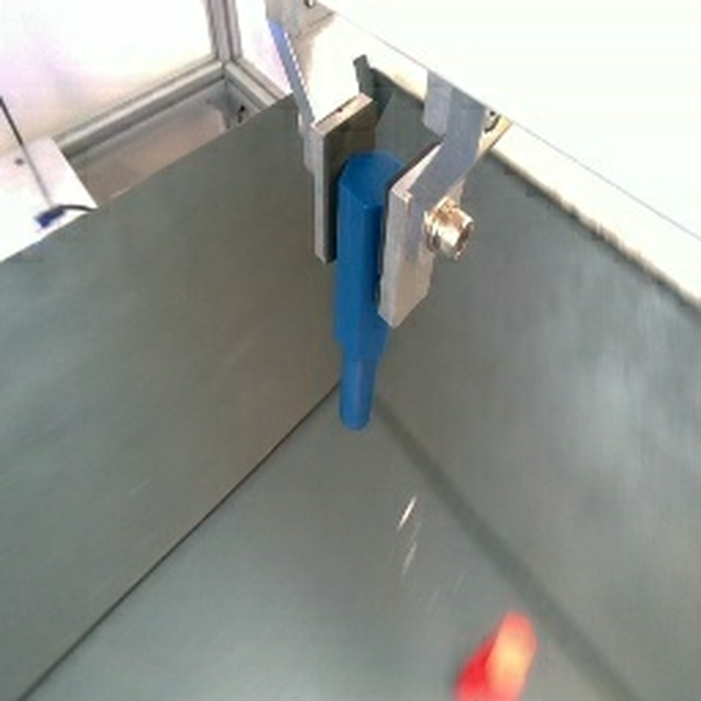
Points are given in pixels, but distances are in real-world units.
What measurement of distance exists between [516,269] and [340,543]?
0.767 feet

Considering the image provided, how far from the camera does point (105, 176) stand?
2.296 ft

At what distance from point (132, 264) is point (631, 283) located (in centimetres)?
38.1

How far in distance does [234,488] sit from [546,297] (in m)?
0.30

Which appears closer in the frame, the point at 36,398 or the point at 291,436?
the point at 36,398

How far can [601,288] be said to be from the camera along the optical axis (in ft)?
1.09

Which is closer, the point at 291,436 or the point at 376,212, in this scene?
the point at 376,212

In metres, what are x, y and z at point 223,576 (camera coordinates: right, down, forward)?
(-0.100, 0.141, 0.360)

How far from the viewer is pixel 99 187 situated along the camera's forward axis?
700 mm

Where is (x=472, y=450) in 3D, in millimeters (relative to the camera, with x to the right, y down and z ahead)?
(116, 65, 383)

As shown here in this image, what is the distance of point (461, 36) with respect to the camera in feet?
0.24

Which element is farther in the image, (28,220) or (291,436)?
(28,220)

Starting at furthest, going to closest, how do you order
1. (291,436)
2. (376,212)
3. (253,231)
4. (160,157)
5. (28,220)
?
(160,157) > (28,220) > (291,436) > (253,231) > (376,212)

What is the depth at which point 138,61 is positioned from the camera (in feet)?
2.29

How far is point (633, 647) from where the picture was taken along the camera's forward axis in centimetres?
31.9

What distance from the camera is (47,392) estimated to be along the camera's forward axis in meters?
0.31

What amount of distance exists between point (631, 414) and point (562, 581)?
113mm

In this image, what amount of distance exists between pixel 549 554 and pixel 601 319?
0.488ft

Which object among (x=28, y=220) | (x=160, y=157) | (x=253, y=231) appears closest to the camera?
(x=253, y=231)

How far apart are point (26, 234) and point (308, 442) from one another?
0.35 metres

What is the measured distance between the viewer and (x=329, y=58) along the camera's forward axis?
0.13 metres

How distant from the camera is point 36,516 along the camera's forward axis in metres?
0.31

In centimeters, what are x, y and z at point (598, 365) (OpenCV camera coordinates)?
(20.1, 0.7, 33.4)
